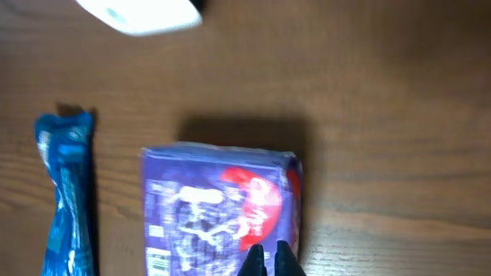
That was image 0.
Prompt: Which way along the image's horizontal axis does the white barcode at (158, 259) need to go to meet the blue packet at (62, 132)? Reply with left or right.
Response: left

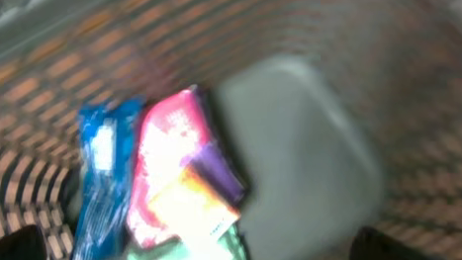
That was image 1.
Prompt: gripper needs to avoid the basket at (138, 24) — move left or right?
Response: right

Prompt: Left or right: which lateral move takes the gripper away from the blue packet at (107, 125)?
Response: right

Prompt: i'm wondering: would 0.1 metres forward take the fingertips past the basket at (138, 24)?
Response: Nope.

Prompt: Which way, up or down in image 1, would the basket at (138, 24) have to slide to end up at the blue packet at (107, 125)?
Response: down

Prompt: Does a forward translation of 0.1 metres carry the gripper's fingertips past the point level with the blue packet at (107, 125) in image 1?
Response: Nope.

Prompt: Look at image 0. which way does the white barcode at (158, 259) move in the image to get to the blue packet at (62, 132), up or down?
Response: up

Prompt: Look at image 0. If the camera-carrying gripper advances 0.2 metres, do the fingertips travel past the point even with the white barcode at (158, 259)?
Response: Yep.

